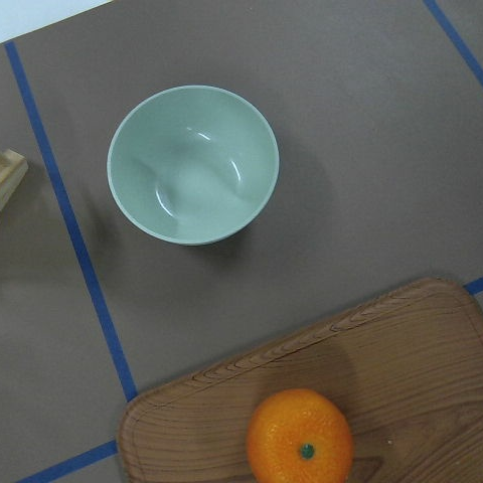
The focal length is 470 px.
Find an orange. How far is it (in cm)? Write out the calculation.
Pixel: (298, 440)
Edges: (247, 435), (350, 435)
Size in the image = 350 − 247 = 103 px
Real size ≈ 6.9 cm
Depth = focal length × real size ÷ size in the image = 470 × 6.9 ÷ 103 = 31.5 cm
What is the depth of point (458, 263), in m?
0.388
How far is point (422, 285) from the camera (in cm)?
38.0
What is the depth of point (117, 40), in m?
0.472
